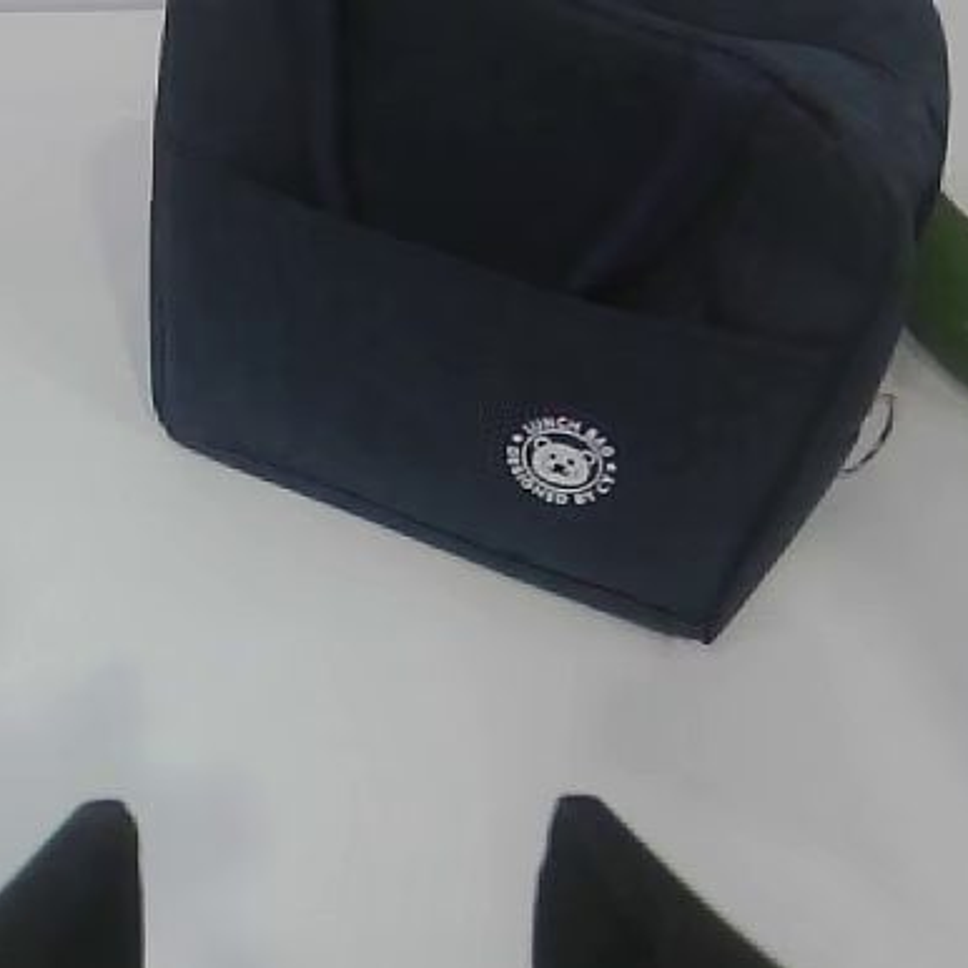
Distance from the claw tips to the lunch bag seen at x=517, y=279 is estimated at 25.4 centimeters.
